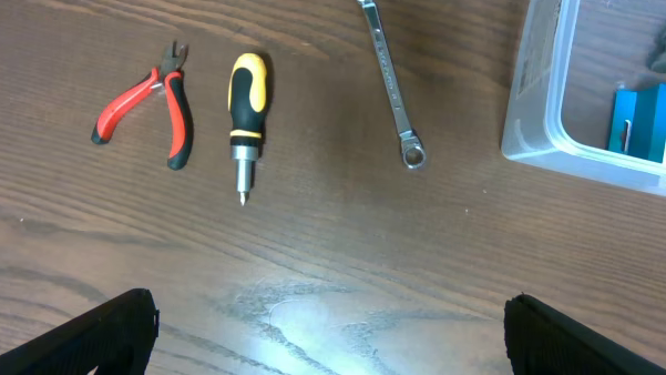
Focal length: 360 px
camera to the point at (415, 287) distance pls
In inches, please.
11.3
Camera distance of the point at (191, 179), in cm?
30.2
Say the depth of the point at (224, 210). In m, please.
0.299
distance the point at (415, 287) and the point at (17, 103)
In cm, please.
38.0
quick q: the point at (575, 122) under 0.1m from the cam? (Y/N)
N
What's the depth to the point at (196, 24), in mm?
314
